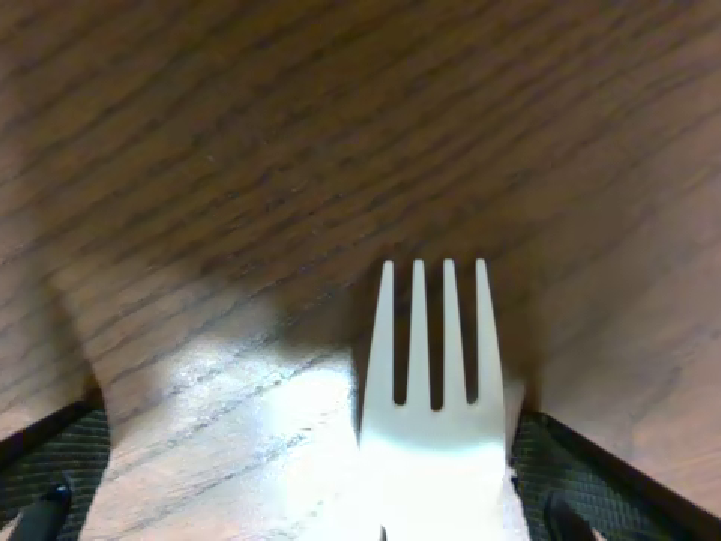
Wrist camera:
How far is the white fork displaced sideways from the gripper fingers (m)? Format: JSON Count left as positive. Answer: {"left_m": -0.024}
